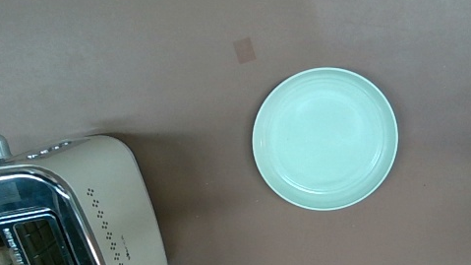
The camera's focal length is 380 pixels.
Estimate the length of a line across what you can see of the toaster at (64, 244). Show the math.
True size: about 17.9 cm
Endpoints: (12, 257), (156, 222)
Size in the image = sqrt((156 - 12)^2 + (257 - 222)^2) = 148 px
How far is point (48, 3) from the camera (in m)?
0.488
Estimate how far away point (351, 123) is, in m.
0.531
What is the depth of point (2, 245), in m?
0.395
